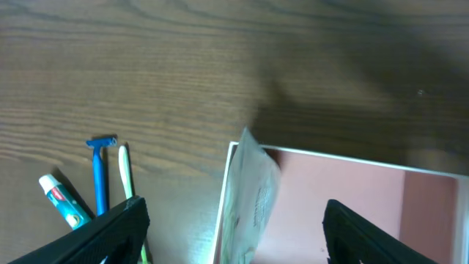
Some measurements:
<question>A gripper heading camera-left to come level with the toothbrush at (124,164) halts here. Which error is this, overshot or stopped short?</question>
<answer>stopped short</answer>
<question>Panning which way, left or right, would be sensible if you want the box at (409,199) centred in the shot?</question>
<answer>right</answer>
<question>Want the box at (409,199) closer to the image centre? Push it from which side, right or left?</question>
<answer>right</answer>
